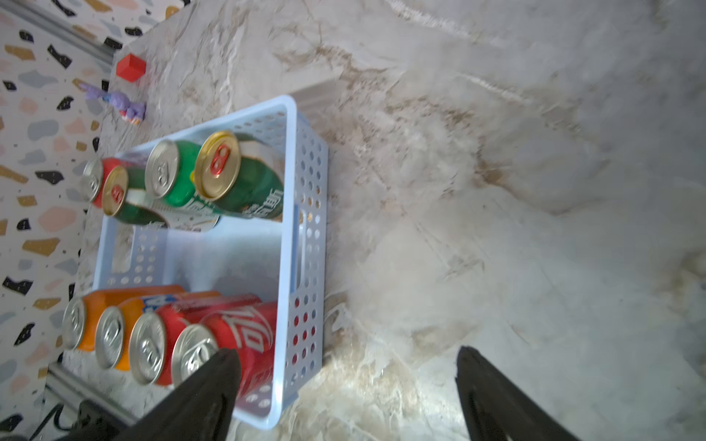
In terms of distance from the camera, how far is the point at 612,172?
0.178m

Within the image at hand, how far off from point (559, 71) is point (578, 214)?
0.358ft

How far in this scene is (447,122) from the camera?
235mm

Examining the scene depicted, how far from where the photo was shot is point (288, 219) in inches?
7.95

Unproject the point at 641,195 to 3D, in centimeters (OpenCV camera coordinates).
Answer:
(20.1, -1.5, 17.0)

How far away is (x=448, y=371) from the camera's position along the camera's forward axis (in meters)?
0.209

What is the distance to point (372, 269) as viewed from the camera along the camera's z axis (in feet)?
0.819

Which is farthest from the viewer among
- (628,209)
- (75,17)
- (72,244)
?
(72,244)

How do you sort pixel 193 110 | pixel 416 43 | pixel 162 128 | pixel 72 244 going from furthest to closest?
pixel 72 244 > pixel 162 128 > pixel 193 110 > pixel 416 43

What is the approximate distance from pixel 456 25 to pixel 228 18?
1.262 feet

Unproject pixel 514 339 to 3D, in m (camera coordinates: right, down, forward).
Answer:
(0.129, 0.086, 0.191)

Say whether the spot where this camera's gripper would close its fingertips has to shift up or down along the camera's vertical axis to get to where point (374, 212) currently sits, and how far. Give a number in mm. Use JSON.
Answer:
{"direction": "up", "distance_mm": 57}

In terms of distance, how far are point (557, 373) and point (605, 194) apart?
0.125m

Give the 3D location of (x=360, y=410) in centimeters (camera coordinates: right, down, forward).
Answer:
(1.2, 17.1, 23.8)

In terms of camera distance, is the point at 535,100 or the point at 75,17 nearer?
the point at 535,100

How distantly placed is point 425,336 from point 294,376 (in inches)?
4.70

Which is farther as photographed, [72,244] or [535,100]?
[72,244]

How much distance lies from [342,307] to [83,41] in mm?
865

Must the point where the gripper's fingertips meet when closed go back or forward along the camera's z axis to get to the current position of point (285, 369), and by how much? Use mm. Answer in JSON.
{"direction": "forward", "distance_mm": 92}

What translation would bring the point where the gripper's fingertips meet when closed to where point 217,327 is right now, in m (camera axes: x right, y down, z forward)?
(-0.098, 0.025, 0.090)

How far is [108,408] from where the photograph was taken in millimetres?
435

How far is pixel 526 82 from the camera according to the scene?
0.686 ft

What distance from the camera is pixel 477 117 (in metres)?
0.223

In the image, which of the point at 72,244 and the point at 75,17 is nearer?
the point at 75,17

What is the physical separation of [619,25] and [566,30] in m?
0.032

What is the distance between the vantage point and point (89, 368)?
1.614 feet

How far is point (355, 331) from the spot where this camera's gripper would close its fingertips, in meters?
0.164
